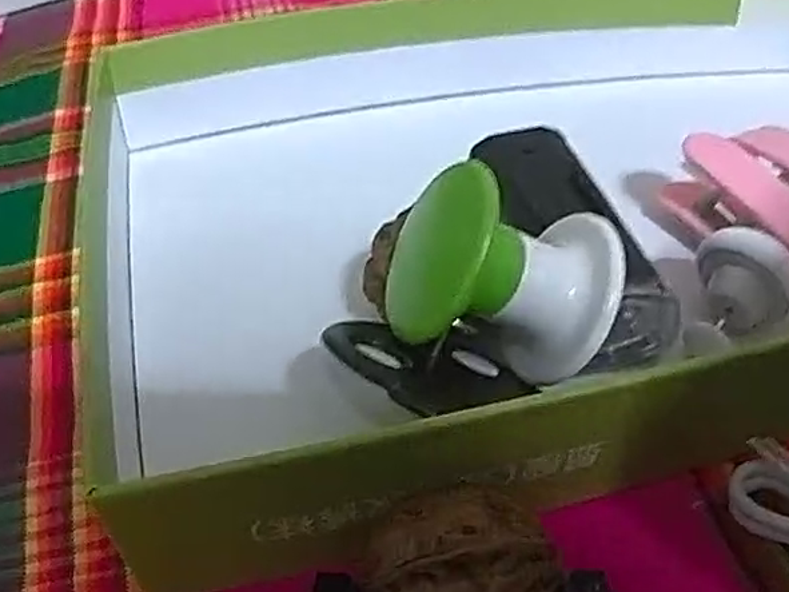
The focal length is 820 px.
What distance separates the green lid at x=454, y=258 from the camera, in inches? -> 5.3 inches from the camera.
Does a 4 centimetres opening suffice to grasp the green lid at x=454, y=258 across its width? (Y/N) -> Y.
